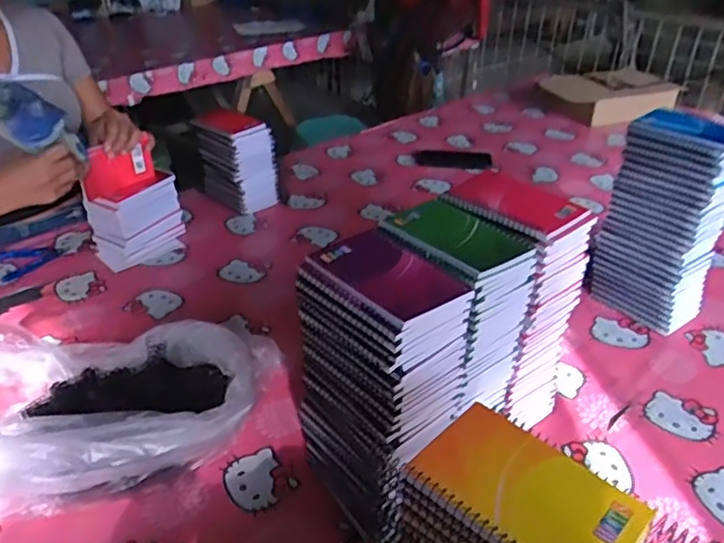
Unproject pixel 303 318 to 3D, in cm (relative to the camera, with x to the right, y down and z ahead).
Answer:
(-5.5, 4.4, 59.4)

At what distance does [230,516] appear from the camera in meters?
0.678

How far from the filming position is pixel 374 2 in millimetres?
2623

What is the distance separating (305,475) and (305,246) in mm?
541

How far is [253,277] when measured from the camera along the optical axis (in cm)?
108.7

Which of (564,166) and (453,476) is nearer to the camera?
(453,476)

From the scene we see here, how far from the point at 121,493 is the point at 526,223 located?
52.1cm

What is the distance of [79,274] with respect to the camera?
1.083 metres

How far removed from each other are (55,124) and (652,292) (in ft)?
3.052

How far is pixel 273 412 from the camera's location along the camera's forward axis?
0.808 metres

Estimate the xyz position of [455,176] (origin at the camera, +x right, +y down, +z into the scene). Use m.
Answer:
(0.209, -0.213, 1.413)

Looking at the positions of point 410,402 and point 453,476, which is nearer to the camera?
point 453,476

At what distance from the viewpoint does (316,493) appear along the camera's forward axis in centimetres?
69.7

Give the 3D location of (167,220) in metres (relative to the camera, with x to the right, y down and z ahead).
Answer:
(-0.359, -0.094, 1.166)

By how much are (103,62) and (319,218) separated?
1.627 metres

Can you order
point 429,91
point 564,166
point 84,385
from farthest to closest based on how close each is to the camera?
point 429,91 > point 564,166 > point 84,385

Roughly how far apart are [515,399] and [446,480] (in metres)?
0.353

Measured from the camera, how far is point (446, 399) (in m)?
0.598

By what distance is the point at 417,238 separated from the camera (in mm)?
605

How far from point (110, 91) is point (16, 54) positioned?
1137mm

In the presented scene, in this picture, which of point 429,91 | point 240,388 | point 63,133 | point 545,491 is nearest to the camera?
point 545,491

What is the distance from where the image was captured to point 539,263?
61.3cm

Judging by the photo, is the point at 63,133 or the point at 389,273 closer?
the point at 389,273
